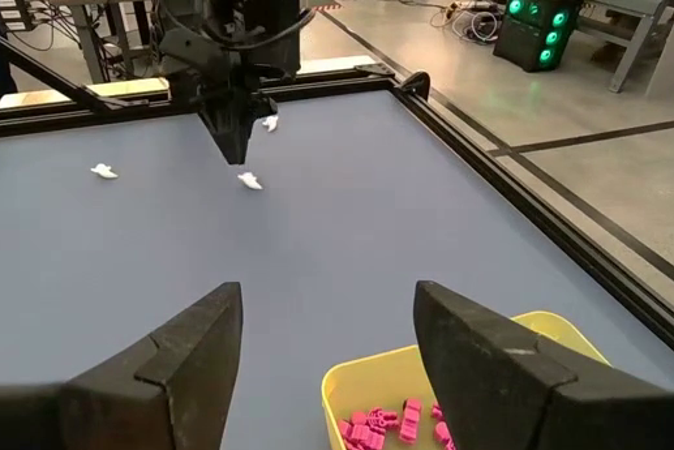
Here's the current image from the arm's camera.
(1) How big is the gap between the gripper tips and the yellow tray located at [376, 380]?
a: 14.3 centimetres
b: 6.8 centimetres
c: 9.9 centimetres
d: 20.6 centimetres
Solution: d
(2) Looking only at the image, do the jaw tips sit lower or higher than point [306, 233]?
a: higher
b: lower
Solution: b
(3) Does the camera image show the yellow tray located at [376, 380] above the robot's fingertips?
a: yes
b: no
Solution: b
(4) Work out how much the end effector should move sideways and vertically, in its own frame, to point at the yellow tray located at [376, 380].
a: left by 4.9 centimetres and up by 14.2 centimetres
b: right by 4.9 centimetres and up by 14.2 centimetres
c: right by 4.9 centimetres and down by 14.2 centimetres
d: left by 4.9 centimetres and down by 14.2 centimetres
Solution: c
